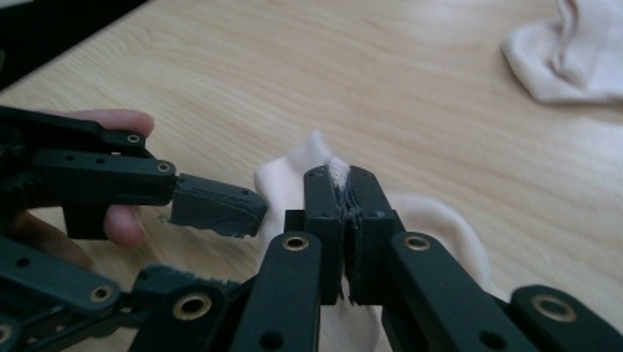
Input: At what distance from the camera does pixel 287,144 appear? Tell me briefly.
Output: The depth at pixel 287,144 is 7.9 inches.
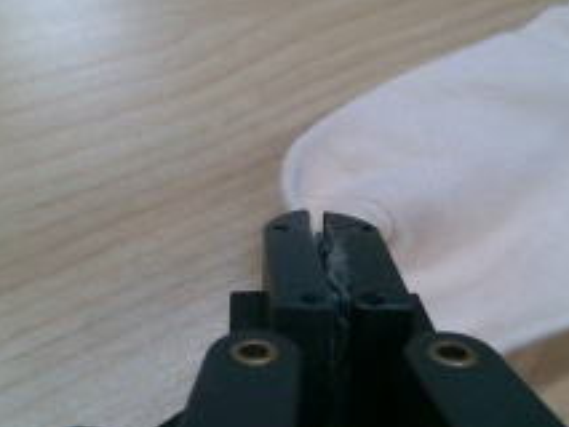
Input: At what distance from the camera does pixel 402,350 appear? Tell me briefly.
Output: The depth at pixel 402,350 is 2.9 inches.
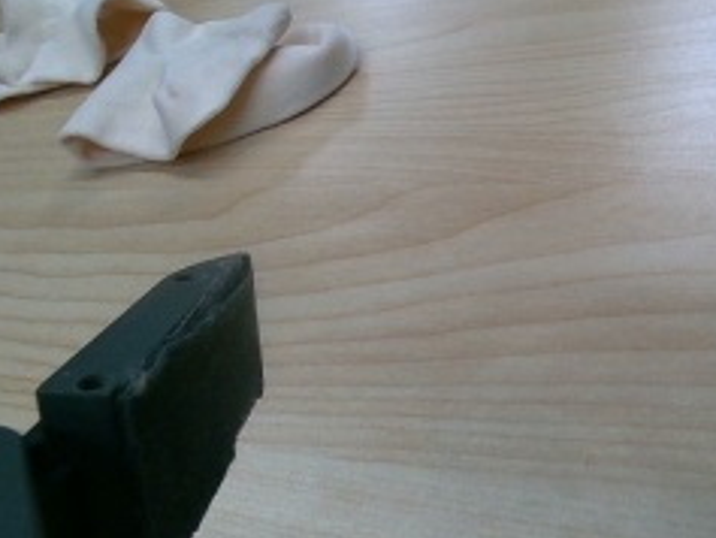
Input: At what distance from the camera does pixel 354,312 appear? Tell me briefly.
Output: The depth at pixel 354,312 is 6.6 inches.
